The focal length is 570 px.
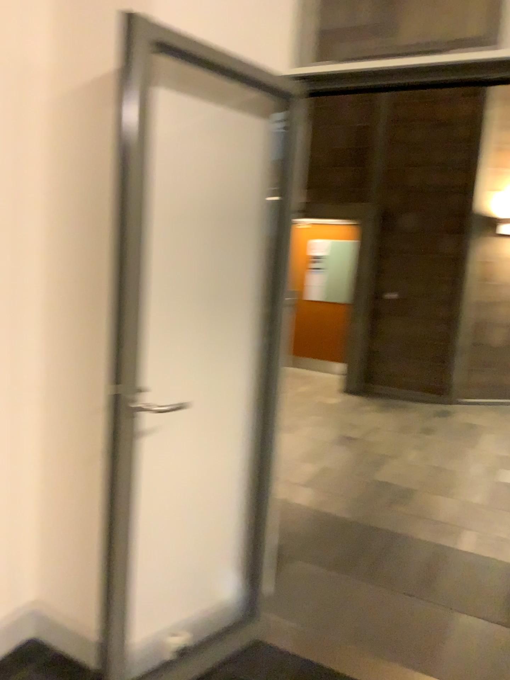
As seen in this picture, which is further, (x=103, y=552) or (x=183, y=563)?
(x=183, y=563)

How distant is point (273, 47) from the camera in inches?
81.3

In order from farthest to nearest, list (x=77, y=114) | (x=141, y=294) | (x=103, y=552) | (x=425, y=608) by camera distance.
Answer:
(x=425, y=608)
(x=77, y=114)
(x=103, y=552)
(x=141, y=294)

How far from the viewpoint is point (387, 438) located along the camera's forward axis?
16.3 feet

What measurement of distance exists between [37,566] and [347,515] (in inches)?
73.5

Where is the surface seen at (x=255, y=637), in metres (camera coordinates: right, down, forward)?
(0.00, 1.16, 2.20)

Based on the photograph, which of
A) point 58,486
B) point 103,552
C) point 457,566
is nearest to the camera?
point 103,552

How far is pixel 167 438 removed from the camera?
1986mm

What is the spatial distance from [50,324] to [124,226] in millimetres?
658

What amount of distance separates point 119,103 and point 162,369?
2.82 feet

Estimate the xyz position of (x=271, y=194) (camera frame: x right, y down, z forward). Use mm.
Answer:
(56, -543, 2143)

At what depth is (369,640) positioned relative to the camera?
2.28 metres

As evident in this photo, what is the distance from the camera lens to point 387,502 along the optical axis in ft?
12.0

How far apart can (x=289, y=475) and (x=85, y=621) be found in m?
2.08

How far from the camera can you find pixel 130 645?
196cm

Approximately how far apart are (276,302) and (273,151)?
0.57m

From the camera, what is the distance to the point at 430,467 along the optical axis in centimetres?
434

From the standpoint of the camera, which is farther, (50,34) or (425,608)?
(425,608)

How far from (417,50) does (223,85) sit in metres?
0.66

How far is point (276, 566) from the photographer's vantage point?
9.14 feet

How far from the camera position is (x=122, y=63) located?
1758mm

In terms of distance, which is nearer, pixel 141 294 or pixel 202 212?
pixel 141 294

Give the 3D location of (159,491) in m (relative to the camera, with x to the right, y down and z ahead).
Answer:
(-0.34, 0.54, 1.99)
